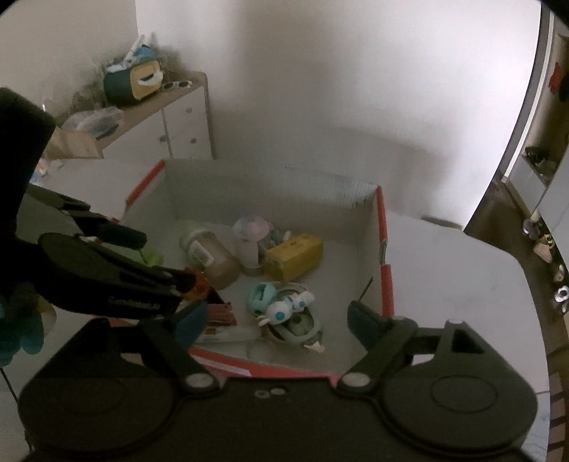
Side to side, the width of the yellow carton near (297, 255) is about 4.2 centimeters.
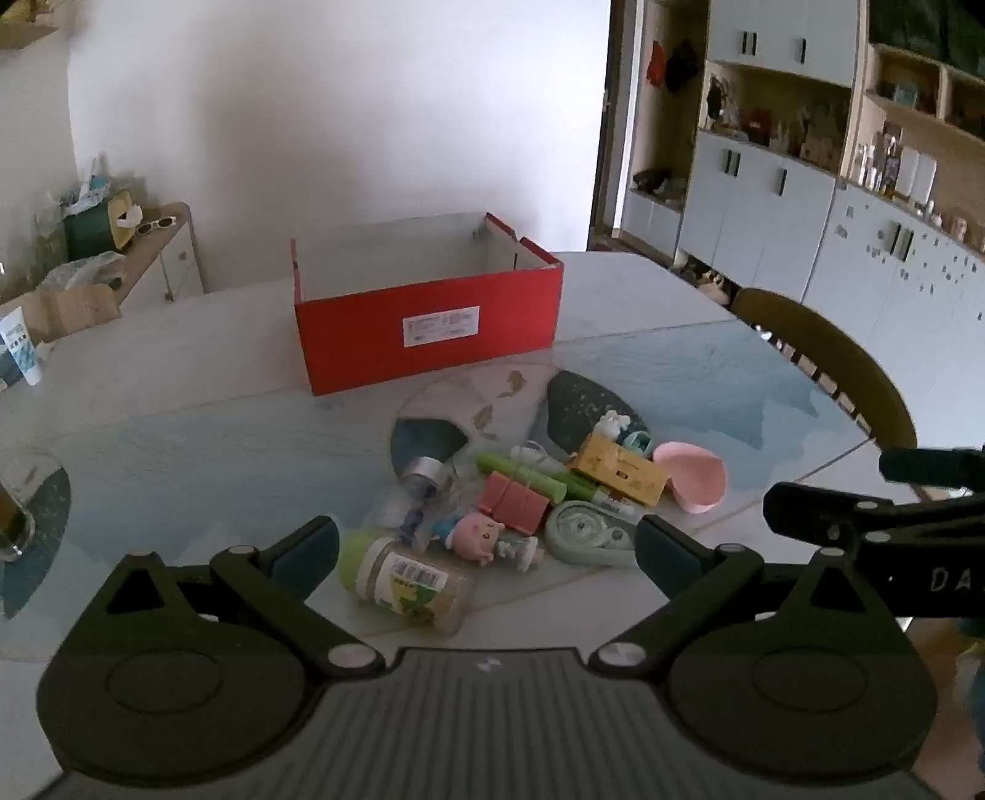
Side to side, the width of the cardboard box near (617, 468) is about 3.1 centimeters.
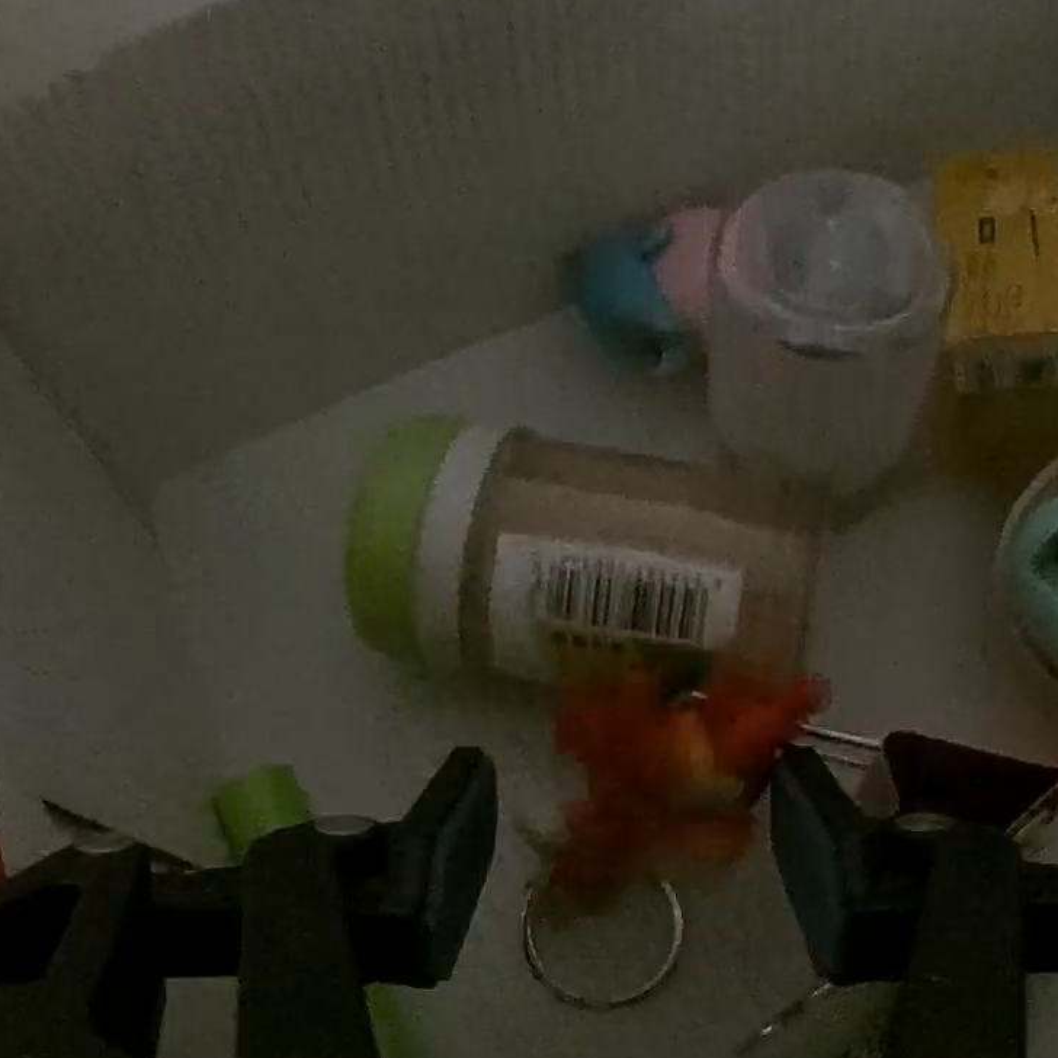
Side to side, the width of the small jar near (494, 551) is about 3.8 centimeters.
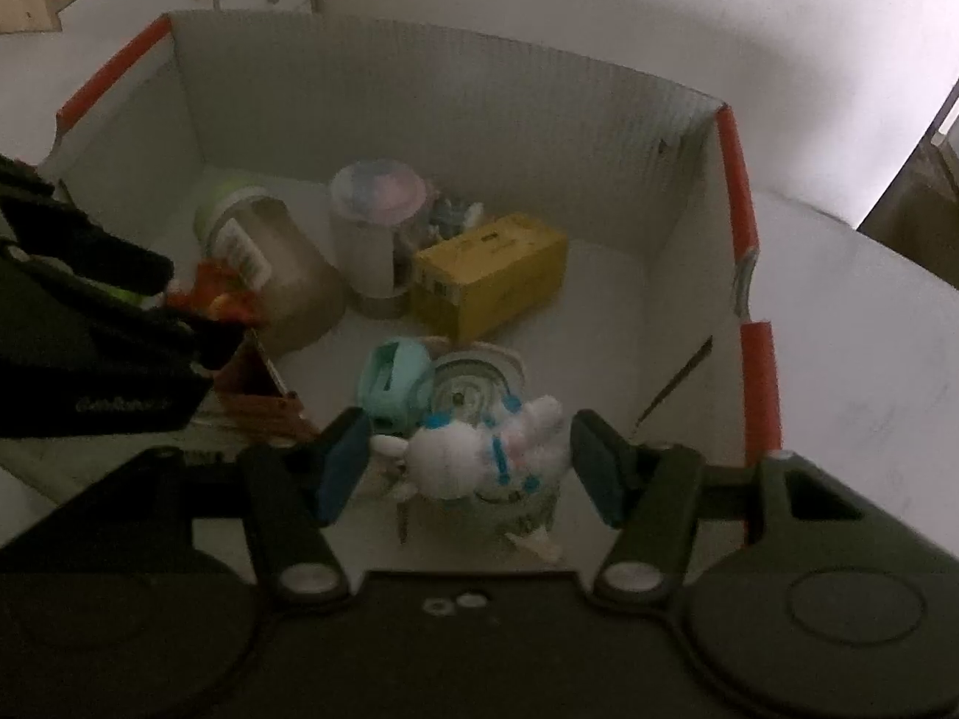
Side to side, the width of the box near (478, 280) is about 4.1 centimeters.
